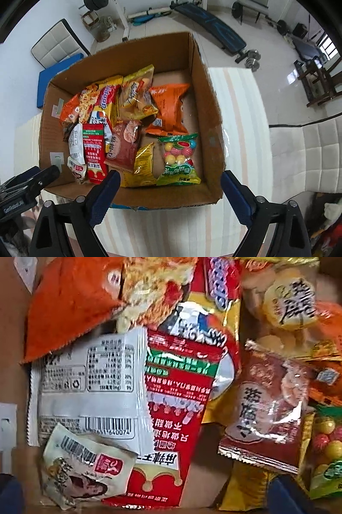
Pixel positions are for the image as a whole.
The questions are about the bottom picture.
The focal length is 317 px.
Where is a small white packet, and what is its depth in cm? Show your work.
Location: (84, 466)
Edges: (42, 459), (126, 490)
Size in the image = √((126 − 42)² + (490 − 459)²) = 90 px
Actual size ≈ 6.2 cm
Depth = focal length × actual size / size in the image = 317 × 6.2 / 90 = 21.8 cm
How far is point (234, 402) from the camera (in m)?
0.225
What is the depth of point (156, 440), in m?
0.222
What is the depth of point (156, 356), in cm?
21.4
